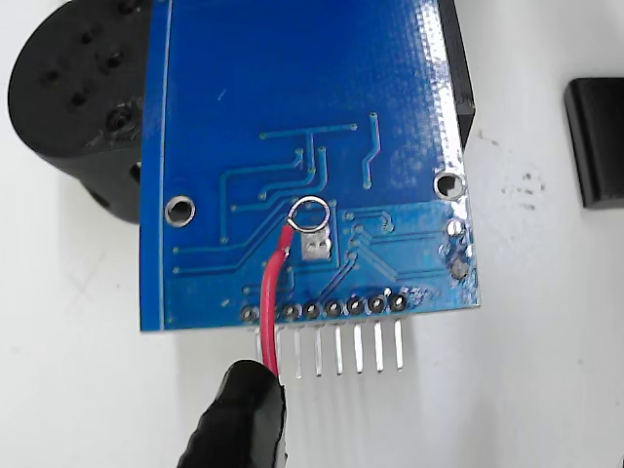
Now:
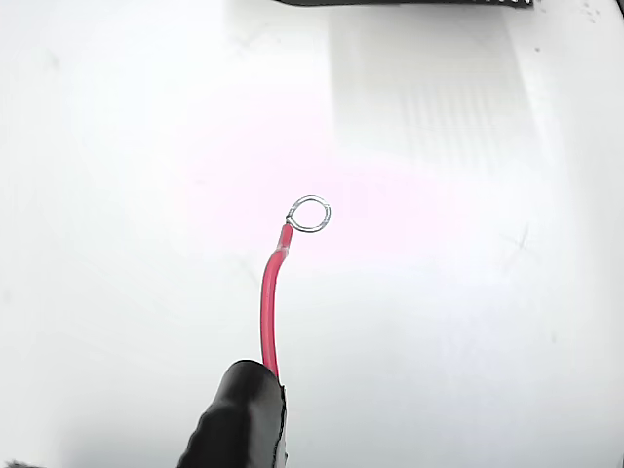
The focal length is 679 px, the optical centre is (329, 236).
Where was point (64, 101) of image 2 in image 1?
out of view
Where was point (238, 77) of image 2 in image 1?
[76, 343]
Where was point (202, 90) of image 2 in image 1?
[43, 359]
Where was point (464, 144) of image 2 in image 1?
[331, 445]
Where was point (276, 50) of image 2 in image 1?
[112, 302]
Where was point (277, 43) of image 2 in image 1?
[113, 291]
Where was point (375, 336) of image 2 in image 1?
out of view
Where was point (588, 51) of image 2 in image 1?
[517, 269]
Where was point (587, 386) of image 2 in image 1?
out of view
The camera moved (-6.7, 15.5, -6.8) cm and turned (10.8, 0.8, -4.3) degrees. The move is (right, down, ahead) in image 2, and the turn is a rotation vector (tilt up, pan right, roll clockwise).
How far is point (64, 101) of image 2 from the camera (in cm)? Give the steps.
Same point in image 1: out of view, so can't triangulate
Estimated depth ≈ 30.6 cm
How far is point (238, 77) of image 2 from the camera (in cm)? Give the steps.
Same point in image 1: (76, 343)
Lens distortion: too large to triangulate
Estimated depth ≈ 30.4 cm
